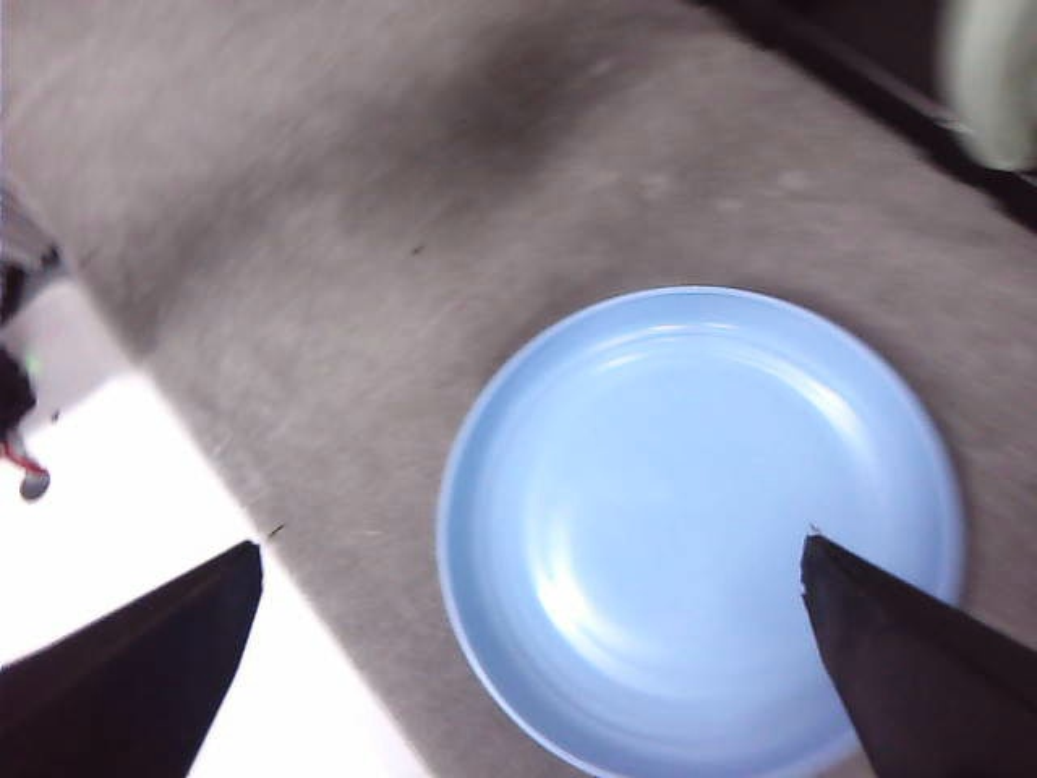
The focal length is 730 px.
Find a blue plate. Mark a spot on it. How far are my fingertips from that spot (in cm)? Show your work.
Where the fingertips would meet: at (537, 562), depth ~ 12.3 cm
Blue plate: at (645, 465), depth ~ 31.4 cm
Ahead = object depth - fingertip depth = 31.4 - 12.3 = 19.1 cm
Right of the fingertips ~ 4.8 cm
Down from the fingertips ~ 0.4 cm
Total distance = sqrt(ahead**2 + right**2 + down**2) = sqrt(19.1**2 + 4.8**2 + 0.4**2) = 19.7 cm
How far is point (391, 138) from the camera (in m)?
0.413
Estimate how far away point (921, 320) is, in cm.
31.3
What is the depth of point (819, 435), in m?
0.300
